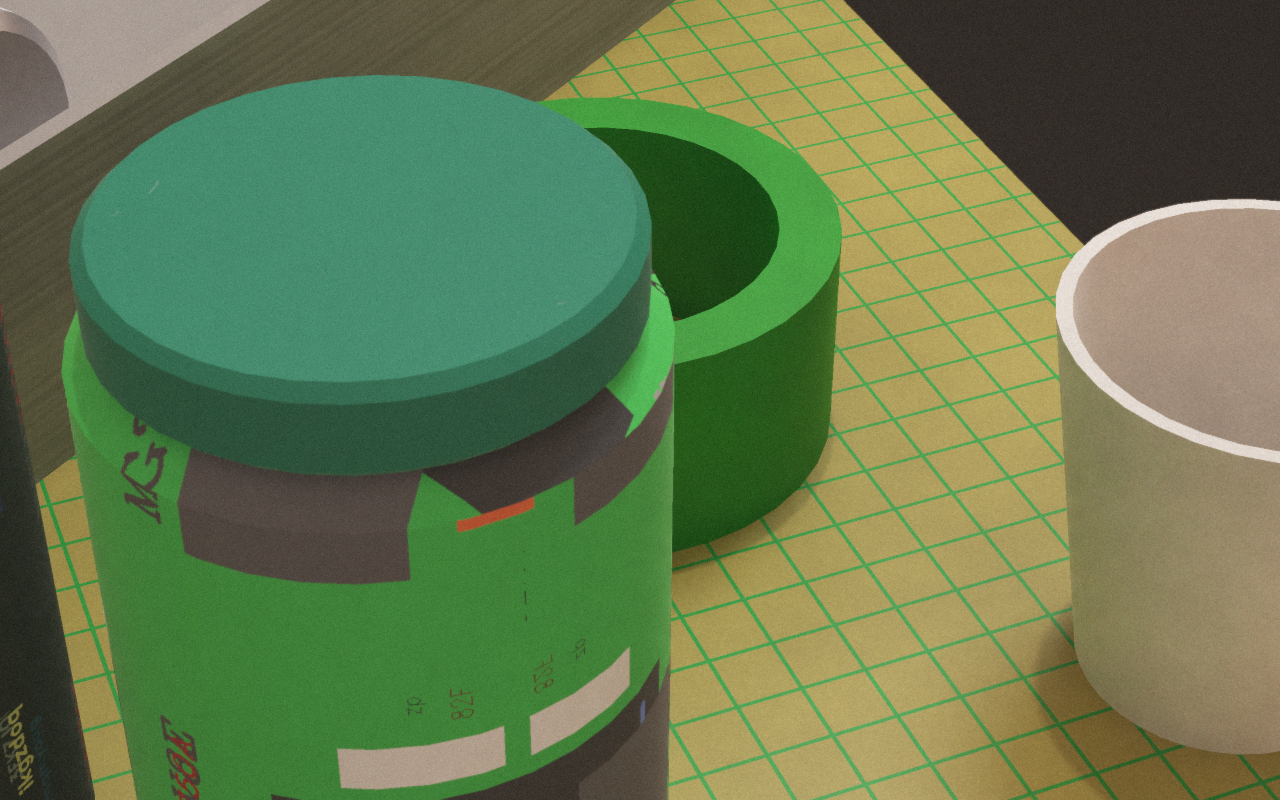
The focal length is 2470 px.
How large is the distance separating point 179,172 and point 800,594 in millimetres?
193

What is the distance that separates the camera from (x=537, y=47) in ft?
2.08

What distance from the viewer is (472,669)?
330mm

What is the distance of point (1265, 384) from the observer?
0.48 metres

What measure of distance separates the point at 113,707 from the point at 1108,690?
0.617ft

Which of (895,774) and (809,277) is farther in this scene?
(809,277)

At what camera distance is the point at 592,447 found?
324 mm

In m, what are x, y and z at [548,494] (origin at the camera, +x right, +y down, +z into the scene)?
(-0.012, 0.012, 0.319)

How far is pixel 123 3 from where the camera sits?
2.225ft

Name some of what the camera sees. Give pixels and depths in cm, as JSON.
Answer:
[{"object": "jar", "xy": [378, 450], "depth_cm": 30.9}]

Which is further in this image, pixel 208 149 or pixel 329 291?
pixel 208 149

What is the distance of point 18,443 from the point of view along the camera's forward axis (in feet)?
1.26

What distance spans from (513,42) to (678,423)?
0.17 m

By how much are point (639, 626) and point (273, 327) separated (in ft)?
0.24

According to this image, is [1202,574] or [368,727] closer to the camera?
[368,727]

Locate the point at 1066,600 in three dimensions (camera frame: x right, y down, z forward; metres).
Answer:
(0.085, 0.040, 0.492)

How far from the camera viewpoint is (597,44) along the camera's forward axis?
2.159 ft

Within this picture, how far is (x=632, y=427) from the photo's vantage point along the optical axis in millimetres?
329
